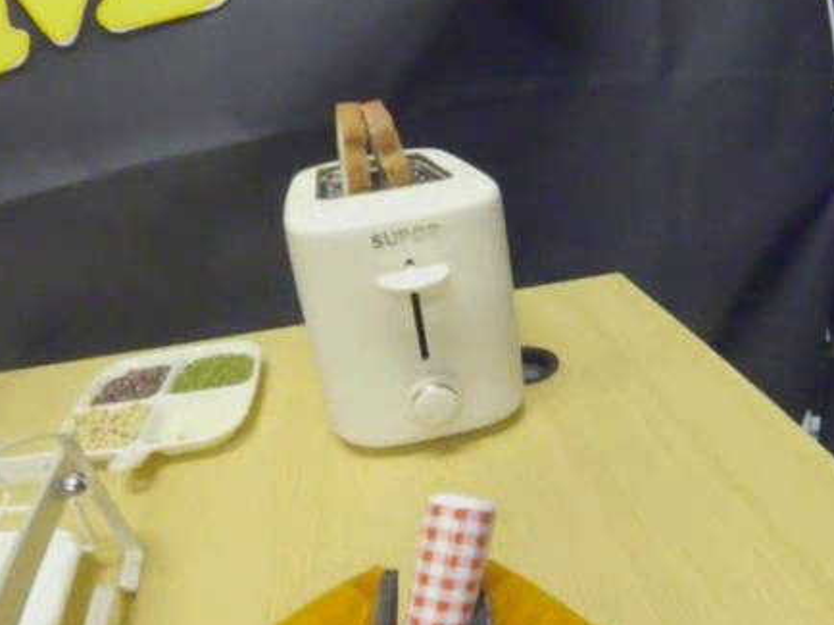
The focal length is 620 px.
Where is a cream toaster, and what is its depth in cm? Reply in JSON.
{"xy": [402, 247], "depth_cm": 30.6}
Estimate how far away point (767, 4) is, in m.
0.54
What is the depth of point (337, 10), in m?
0.53
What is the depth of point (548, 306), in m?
0.55
